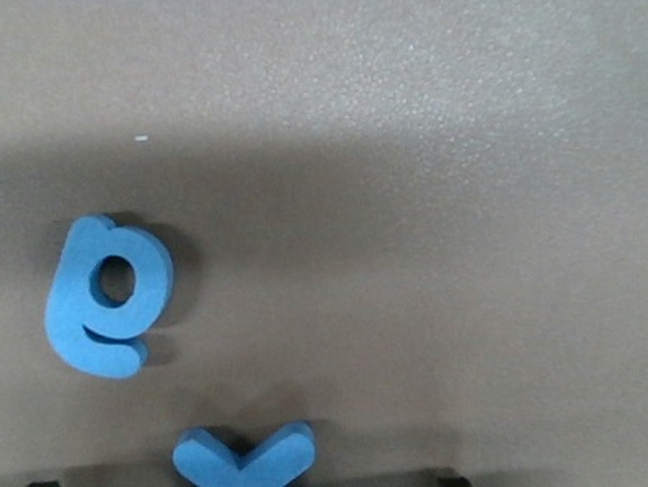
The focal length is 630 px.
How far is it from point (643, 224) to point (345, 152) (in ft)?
0.22

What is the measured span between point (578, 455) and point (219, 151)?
0.348 feet

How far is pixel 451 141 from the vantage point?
0.14 m

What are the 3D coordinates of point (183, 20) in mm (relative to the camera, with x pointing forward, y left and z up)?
(131, 29, 46)

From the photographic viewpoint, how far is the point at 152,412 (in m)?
0.14

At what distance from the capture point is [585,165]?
13.7 cm

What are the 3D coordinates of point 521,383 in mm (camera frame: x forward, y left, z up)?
(143, -44, -31)

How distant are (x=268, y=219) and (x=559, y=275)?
0.06 metres

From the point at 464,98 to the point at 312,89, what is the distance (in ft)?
0.10

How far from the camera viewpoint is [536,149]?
0.446ft

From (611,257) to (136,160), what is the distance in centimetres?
10.5

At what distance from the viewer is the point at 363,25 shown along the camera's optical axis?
132mm

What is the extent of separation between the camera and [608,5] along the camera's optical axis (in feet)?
0.43

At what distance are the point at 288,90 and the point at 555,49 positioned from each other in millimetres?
56

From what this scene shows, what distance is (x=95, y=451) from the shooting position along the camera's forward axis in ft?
0.47

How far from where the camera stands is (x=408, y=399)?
0.468 ft

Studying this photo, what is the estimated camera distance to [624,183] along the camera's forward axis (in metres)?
0.14

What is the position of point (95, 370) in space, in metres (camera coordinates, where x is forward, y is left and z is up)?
(0.133, 0.049, -0.027)
